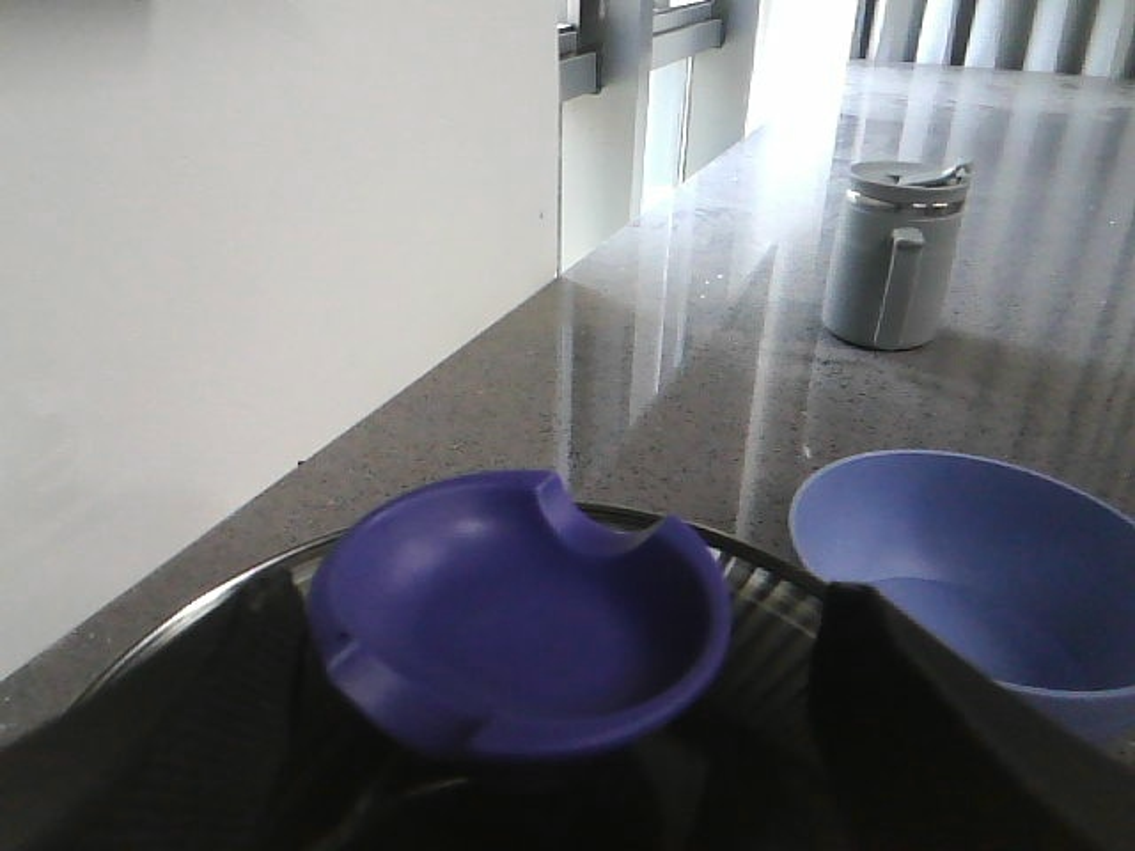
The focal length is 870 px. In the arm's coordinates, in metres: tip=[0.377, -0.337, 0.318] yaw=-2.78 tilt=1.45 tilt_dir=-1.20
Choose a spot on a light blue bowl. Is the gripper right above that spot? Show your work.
Light blue bowl: at (1011, 562)
Going straight down, the gripper lands at: (565, 691)
Error right in the picture ≈ 0.200 m
Error up in the picture ≈ 0.227 m
Picture right, in the arm's axes = (cos(yaw), sin(yaw)) = (cos(-2.78), sin(-2.78)) = (-0.935, -0.354)
Picture up, in the arm's axes = (-sin(yaw), cos(yaw)) = (0.354, -0.935)
Move = error right × picture right + error up × picture up = 0.200 × (-0.935, -0.354) + 0.227 × (0.354, -0.935) = (-0.107, -0.283) m
New position = tip + move = (0.377, -0.337) + (-0.107, -0.283) = (0.270, -0.620) m
Distance to move = √((-0.107)² + (-0.283)²) = 0.303 m
Lined up (within 0.02 m)? 0.303 ≥ 0.02, so no
